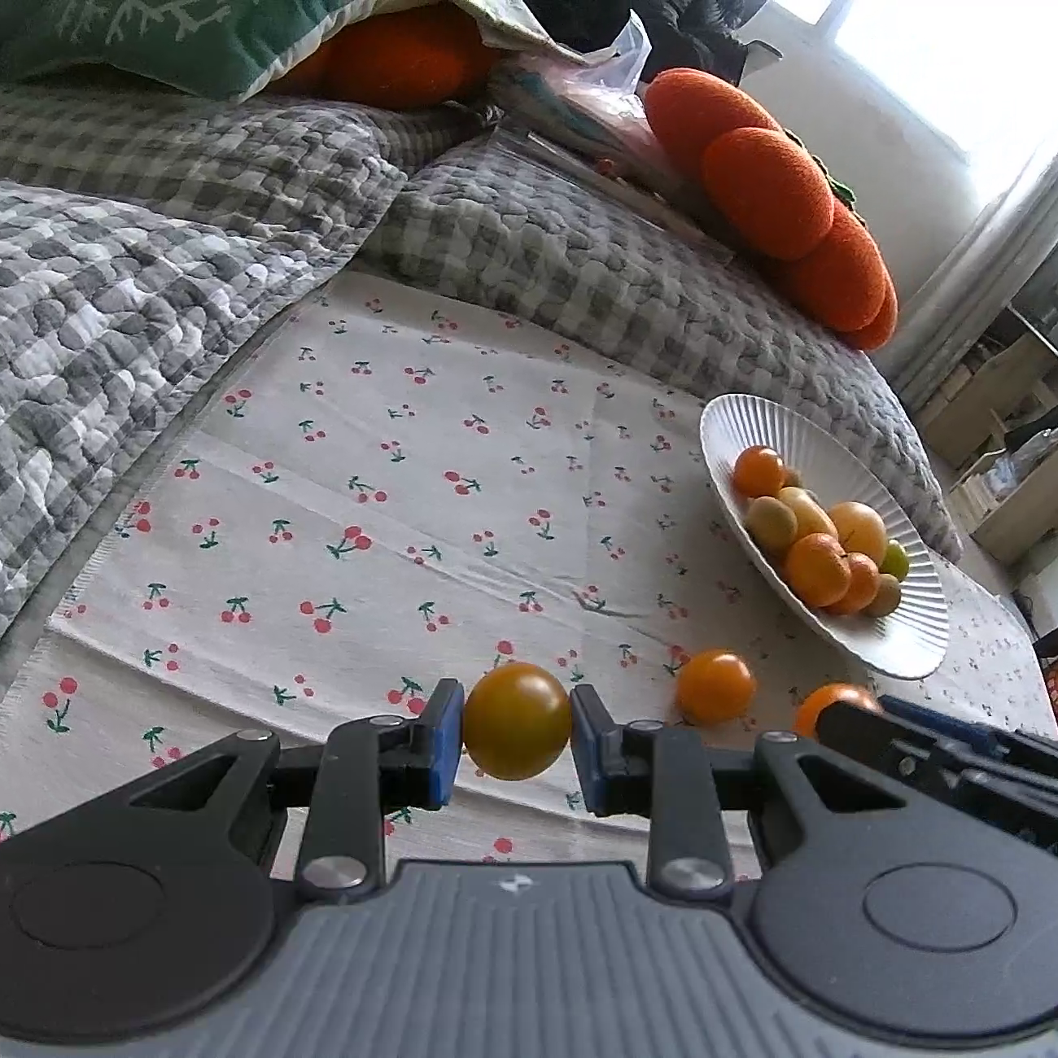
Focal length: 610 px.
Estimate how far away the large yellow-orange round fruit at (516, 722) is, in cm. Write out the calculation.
True size ~ 2.9 cm
Edges: (516, 662), (516, 780)
Size in the image = 780 - 662 = 118 px
Depth = focal length * true size / size in the image = 610 * 2.9 / 118 = 15.0 cm
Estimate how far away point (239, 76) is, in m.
0.266
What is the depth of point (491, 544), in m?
0.266
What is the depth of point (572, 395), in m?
0.355
